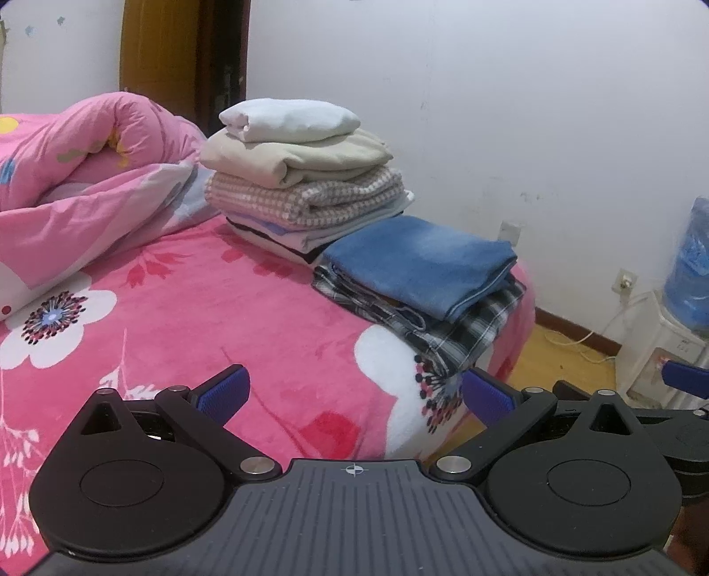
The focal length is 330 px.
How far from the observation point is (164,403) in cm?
7.9

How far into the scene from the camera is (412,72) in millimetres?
1169

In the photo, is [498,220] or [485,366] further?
[498,220]

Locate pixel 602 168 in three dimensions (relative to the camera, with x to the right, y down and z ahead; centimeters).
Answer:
(88.6, -44.6, 88.2)

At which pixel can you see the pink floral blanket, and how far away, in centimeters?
(248, 319), 39.3 centimeters

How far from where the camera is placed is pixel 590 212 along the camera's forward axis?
0.977 metres

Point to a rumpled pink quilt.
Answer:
(89, 163)

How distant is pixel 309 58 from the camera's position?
4.676 ft

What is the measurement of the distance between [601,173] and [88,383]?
143.5 cm

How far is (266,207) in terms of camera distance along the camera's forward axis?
427 mm

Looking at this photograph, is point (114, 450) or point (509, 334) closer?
point (114, 450)

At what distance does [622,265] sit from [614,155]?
0.411 m

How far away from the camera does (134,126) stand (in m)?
0.474

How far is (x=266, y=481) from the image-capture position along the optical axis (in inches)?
2.23

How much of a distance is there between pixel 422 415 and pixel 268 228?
0.338 metres

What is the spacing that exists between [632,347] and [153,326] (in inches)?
56.16

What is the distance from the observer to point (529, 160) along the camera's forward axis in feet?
3.448

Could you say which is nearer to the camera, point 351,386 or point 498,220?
point 351,386

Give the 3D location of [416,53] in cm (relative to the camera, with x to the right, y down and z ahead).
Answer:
(25.6, -100.5, 111.5)
